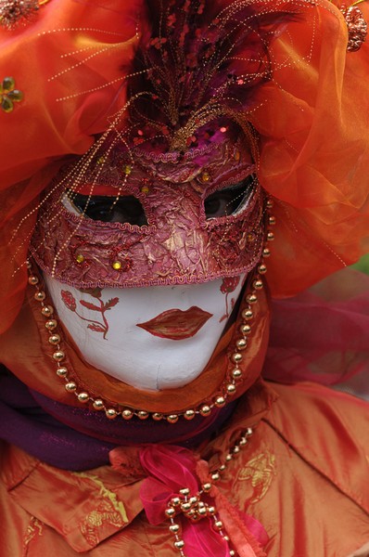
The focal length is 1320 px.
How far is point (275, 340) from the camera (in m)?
1.205
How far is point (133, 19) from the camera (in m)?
0.885
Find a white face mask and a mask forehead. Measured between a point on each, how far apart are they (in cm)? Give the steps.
White face mask: pixel (148, 328), depth: about 97.0 cm
Mask forehead: pixel (164, 229), depth: about 94.2 cm
Gap in the image plane: about 7.2 cm
Depth gap = 97.0 - 94.2 = 2.8 cm
Distance = sqrt(gap in the image plane^2 + depth gap^2) = sqrt(7.2^2 + 2.8^2) = 7.7 cm
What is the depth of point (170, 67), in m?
0.912
